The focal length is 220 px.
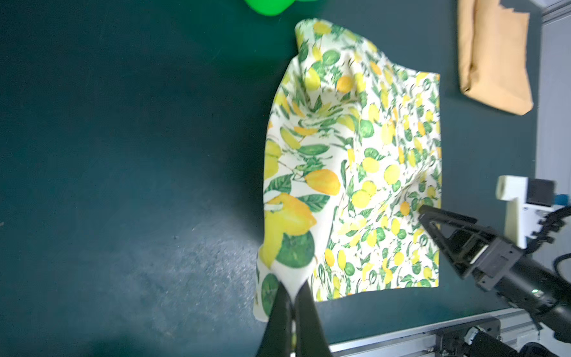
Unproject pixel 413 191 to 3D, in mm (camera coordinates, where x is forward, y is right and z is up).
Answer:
(358, 216, -20)

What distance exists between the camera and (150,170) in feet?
0.758

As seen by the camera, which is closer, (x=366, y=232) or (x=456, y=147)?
(x=366, y=232)

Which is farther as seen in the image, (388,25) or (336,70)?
(388,25)

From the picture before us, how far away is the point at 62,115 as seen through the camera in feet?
0.675

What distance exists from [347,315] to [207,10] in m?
0.417

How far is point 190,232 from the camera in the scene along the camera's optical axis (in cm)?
24.5

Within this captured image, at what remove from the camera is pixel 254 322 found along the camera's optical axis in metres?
0.271

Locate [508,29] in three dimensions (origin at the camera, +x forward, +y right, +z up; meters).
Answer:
(0.424, 0.464, 0.289)

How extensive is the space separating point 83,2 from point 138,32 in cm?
4.9

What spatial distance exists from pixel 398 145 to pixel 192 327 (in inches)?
12.93

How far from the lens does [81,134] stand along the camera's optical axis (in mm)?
211

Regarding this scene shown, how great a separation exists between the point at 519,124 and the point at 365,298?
0.529m

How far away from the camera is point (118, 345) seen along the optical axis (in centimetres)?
22.5

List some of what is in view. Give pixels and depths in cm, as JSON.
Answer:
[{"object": "mustard-orange skirt", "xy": [496, 56], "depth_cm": 39.8}]

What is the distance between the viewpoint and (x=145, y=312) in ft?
0.761

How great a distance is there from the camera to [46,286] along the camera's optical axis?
0.674 feet

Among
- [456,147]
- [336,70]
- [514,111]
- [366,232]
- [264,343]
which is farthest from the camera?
[514,111]
